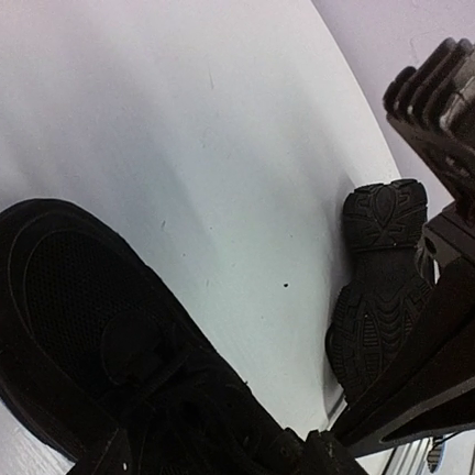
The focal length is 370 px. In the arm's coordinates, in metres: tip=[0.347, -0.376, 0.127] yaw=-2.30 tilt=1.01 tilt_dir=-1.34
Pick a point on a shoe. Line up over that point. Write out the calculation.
Shoe: at (90, 349)
Going straight down, the gripper lands at: (138, 427)
Offset right in the picture ≈ -0.018 m
Offset up in the picture ≈ 0.029 m
Picture right, in the arm's axes = (cos(yaw), sin(yaw)) = (cos(-2.30), sin(-2.30)) = (-0.666, -0.746)
Picture up, in the arm's axes = (-sin(yaw), cos(yaw)) = (0.746, -0.666)
Move = offset right × picture right + offset up × picture up = -0.018 × (-0.666, -0.746) + 0.029 × (0.746, -0.666) = (0.034, -0.006) m
Target = tip + move = (0.347, -0.376) + (0.034, -0.006) = (0.381, -0.382) m
Length of the move = √(0.034² + (-0.006)²) = 0.035 m
Lined up already (within 0.02 m)? 0.035 ≥ 0.02, so no
